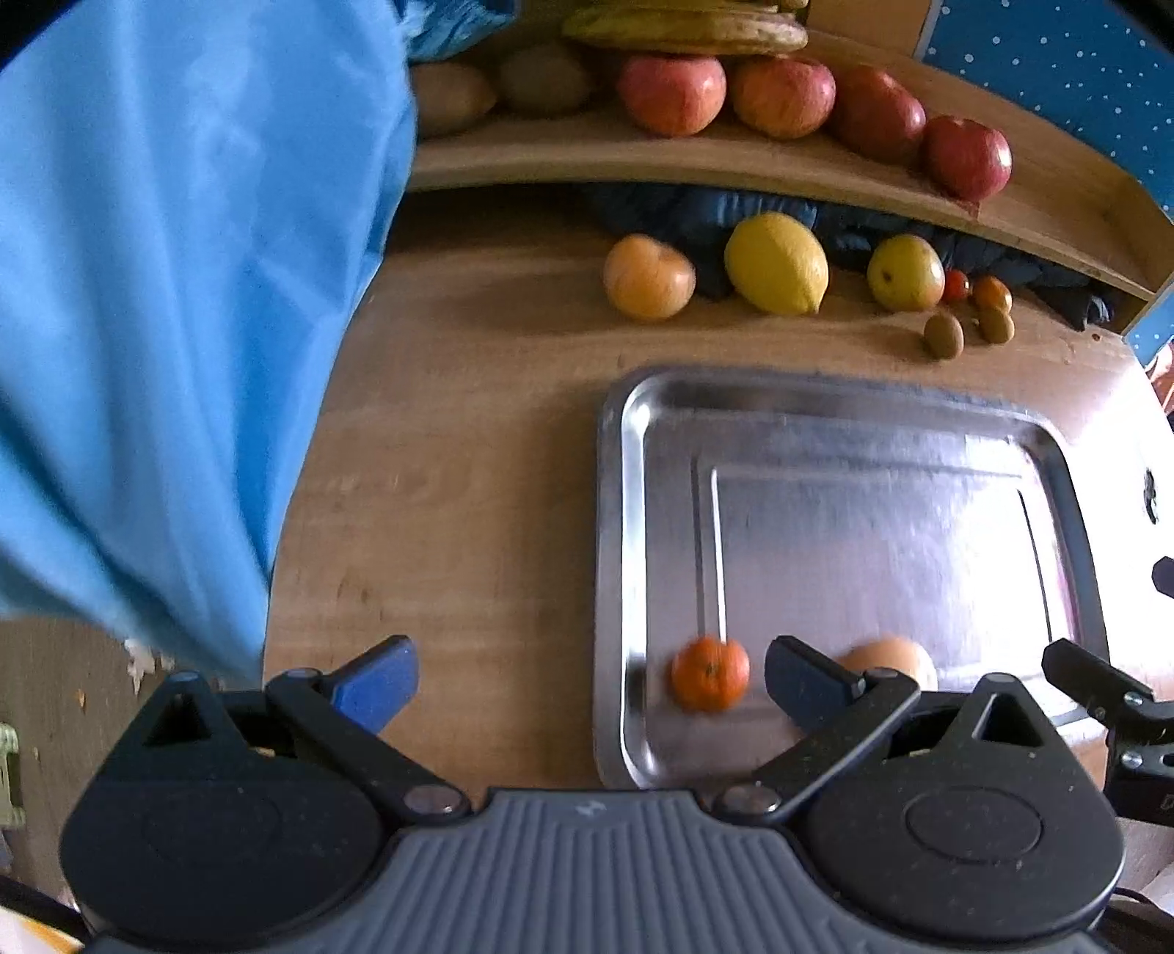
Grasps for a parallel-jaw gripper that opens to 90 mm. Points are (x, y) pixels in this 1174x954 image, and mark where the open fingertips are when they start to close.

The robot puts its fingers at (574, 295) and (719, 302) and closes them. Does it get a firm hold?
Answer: Yes

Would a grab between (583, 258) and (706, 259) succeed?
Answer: No

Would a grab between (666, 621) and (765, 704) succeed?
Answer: Yes

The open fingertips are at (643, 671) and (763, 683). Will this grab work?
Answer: Yes

